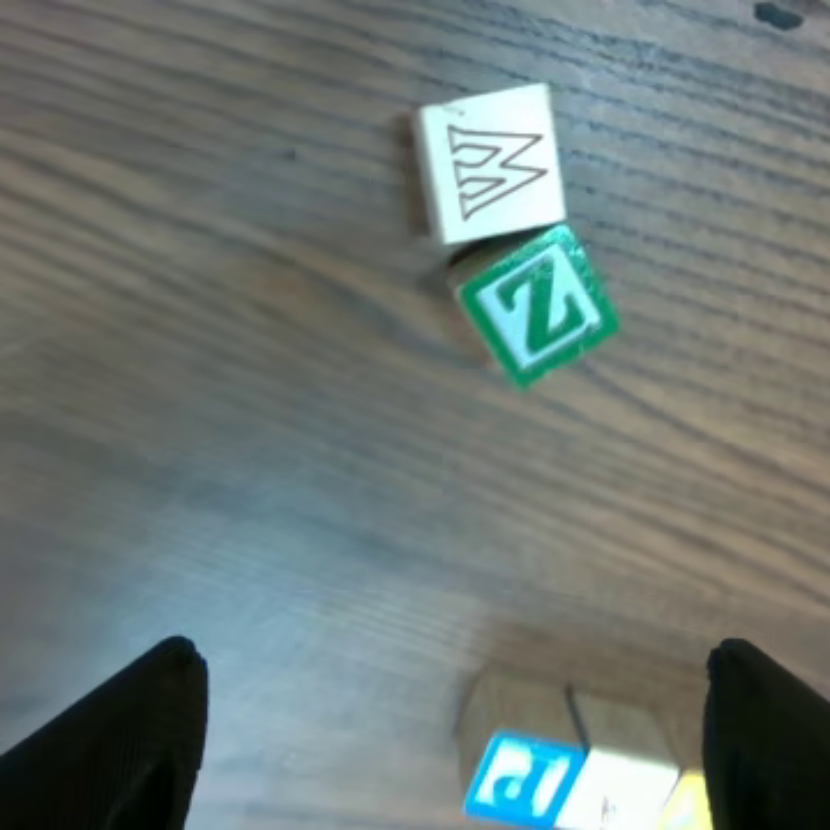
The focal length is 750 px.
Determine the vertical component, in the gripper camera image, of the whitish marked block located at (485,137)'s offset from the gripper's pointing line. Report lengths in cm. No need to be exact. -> up: 6 cm
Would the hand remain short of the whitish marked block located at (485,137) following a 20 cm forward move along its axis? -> no
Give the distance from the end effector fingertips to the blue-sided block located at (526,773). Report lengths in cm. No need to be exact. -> approx. 14 cm
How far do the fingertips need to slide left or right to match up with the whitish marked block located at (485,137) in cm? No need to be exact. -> right: 1 cm
